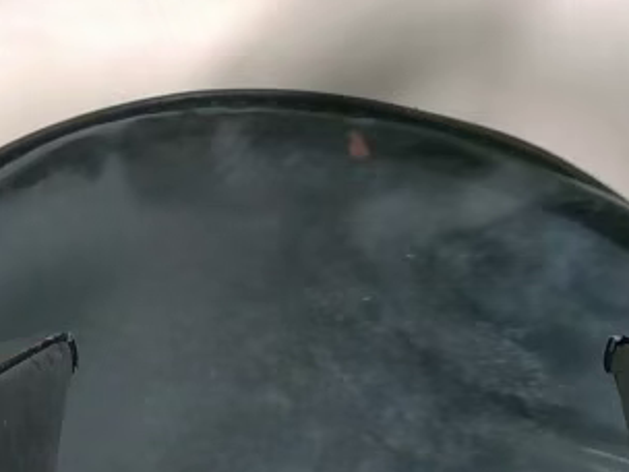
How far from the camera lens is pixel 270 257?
0.619 feet

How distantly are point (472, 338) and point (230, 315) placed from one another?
52 mm

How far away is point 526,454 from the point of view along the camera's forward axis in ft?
0.525

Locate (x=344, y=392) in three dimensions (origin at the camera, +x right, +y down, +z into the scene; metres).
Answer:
(0.006, 0.032, 0.167)

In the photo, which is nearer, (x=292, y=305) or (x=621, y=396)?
(x=621, y=396)

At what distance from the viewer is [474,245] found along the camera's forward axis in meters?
0.196

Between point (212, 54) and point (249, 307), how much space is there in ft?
0.413

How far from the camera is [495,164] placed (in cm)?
21.1

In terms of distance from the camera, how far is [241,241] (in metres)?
0.190

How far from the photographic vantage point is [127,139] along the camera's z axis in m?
0.205

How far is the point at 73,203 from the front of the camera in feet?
0.629

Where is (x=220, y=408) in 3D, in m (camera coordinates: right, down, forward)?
(-0.019, 0.034, 0.161)

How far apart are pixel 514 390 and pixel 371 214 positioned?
2.21 inches

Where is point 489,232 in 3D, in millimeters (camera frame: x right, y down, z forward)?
(42, -1, 199)

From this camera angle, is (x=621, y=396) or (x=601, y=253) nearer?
(x=621, y=396)

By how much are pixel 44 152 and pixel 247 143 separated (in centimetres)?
5.0

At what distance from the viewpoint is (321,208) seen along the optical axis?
20.0 centimetres

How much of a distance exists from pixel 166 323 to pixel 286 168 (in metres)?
0.055

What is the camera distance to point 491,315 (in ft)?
0.595

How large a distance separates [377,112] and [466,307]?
0.210 feet
